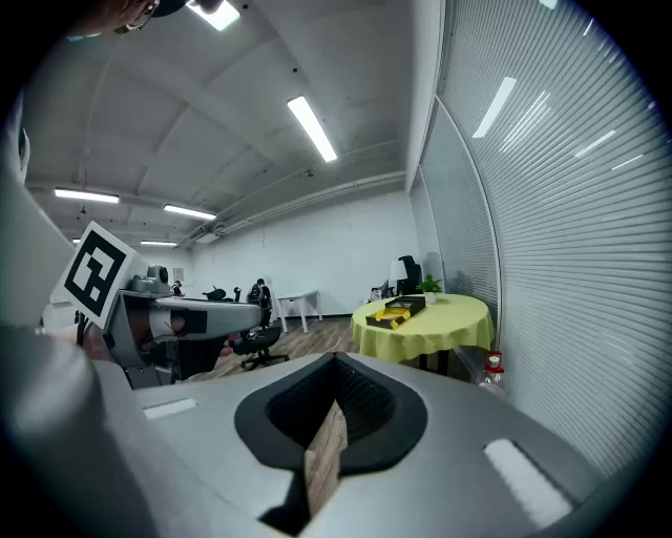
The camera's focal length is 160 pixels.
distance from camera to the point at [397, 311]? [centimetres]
Approximately 104 cm
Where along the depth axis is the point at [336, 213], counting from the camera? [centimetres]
Approximately 361 cm
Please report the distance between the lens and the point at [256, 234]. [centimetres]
Approximately 437 cm
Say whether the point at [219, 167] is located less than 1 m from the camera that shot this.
No
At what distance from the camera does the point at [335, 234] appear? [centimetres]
Approximately 363 cm
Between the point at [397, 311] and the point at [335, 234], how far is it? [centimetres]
Approximately 286 cm
